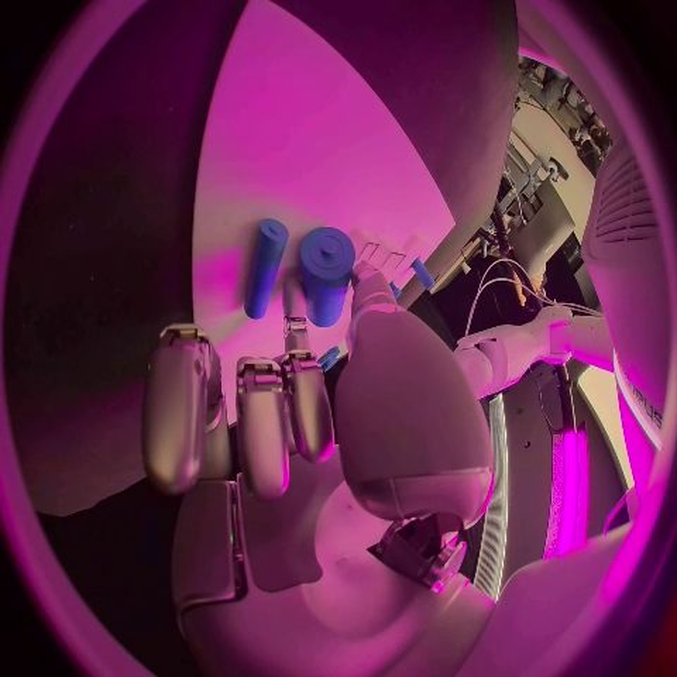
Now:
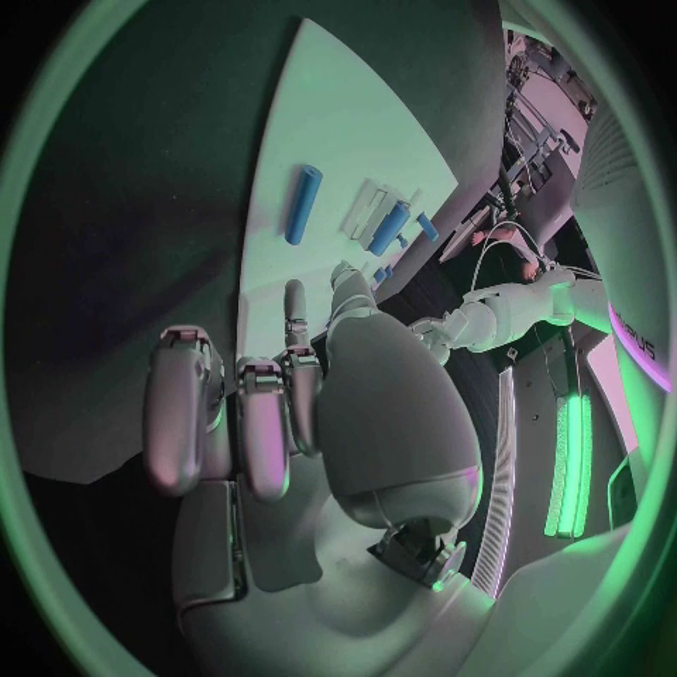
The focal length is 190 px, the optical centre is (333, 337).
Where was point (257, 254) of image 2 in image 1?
[213, 329]
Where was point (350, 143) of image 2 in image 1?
[330, 184]
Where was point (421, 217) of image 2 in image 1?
[414, 263]
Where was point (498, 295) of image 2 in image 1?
[494, 340]
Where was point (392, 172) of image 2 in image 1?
[386, 218]
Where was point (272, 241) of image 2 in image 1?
[228, 316]
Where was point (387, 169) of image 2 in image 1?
[379, 215]
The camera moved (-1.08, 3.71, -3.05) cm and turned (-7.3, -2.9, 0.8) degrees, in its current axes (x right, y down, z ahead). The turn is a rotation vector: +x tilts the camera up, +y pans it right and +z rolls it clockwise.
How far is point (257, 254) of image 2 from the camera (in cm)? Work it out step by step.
Match in image 1: (213, 329)
Lens distortion: too large to triangulate
Estimated depth ≈ 14.2 cm
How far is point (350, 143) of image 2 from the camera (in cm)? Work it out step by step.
Match in image 1: (330, 184)
Lens distortion: too large to triangulate
Estimated depth ≈ 11.0 cm
